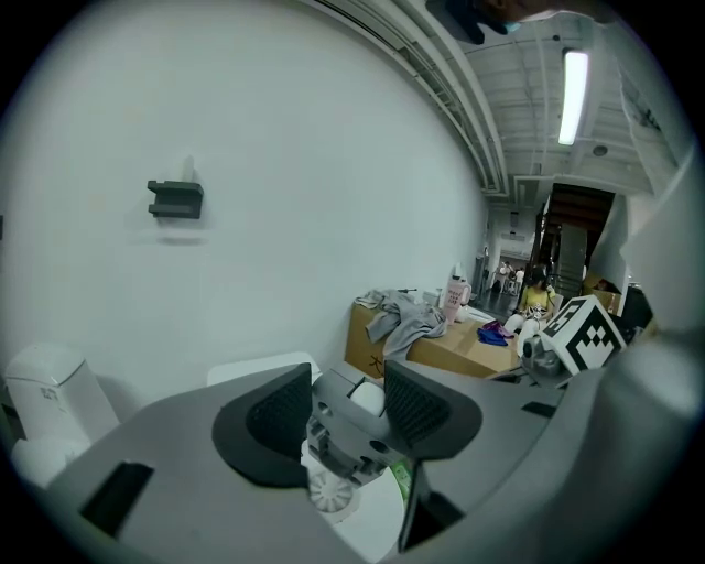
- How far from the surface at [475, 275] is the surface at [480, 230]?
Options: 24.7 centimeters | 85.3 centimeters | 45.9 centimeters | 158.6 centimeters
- 85.3 centimeters
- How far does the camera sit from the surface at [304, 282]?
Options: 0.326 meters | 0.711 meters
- 0.711 meters
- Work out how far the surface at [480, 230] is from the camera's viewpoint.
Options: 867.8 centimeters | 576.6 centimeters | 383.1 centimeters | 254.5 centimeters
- 254.5 centimeters
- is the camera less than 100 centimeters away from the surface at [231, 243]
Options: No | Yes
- Yes
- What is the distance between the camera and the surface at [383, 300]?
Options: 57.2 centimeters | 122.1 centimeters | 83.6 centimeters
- 83.6 centimeters
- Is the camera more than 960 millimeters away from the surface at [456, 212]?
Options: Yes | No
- Yes
